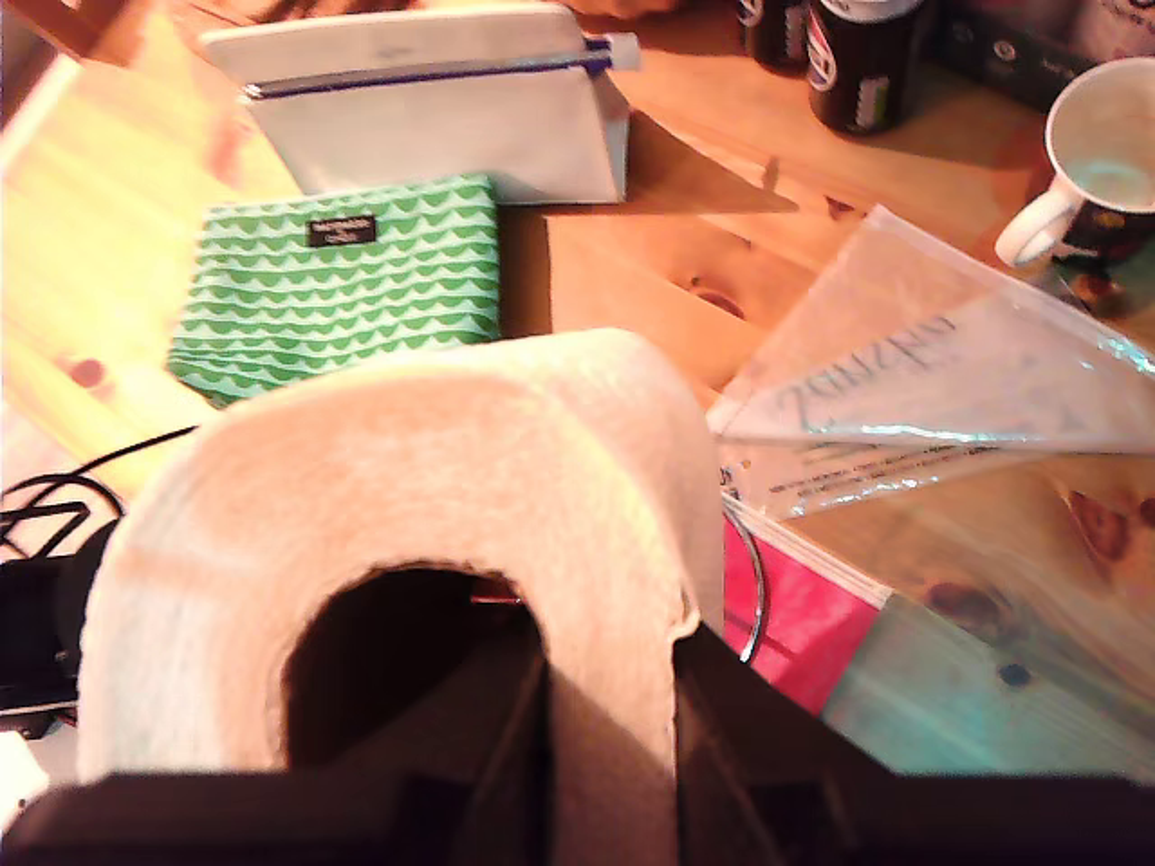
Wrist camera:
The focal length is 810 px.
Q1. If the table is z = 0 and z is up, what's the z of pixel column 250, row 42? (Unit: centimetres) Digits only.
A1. 14.3

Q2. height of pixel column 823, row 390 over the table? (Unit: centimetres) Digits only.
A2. 0.0

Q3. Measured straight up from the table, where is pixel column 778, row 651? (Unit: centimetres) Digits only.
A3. 0.0

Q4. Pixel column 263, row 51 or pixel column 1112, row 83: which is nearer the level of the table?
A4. pixel column 1112, row 83

